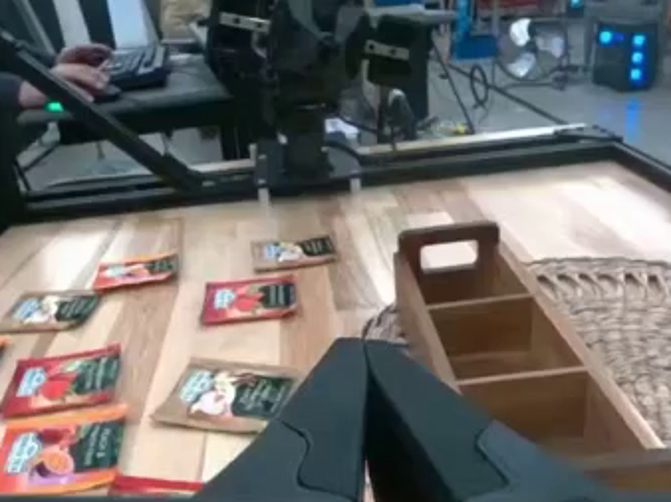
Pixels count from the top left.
Along the tool axis, the wooden tray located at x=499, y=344 sits beyond the tool tip by 24.2 cm.
Seen from the wrist camera, the wooden tray is offset from the fingertips by 10.7 cm right.
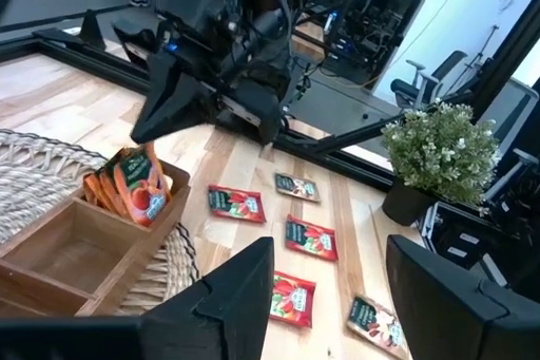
Along the tool axis, the red sachet located at x=293, y=289 sits beyond the tool tip by 22.3 cm.
Seen from the wrist camera, the red sachet located at x=293, y=289 is offset from the fingertips by 2.0 cm left.
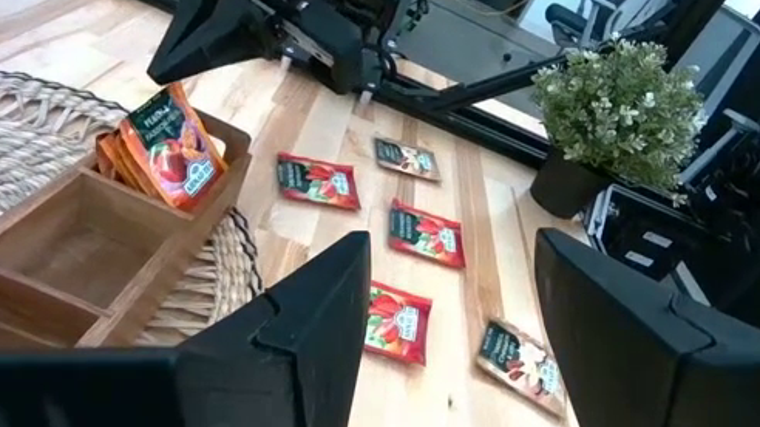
Along the tool axis, the red strawberry sachet located at x=312, y=180 sits beyond the tool tip by 33.6 cm.
Seen from the wrist camera, the red strawberry sachet located at x=312, y=180 is offset from the fingertips by 10.2 cm left.
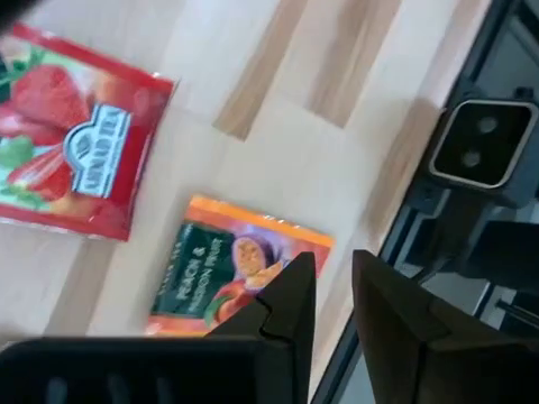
Along the tool axis, the red strawberry sachet sits beyond the tool tip by 2.9 cm.
Seen from the wrist camera, the red strawberry sachet is offset from the fingertips by 9.4 cm left.
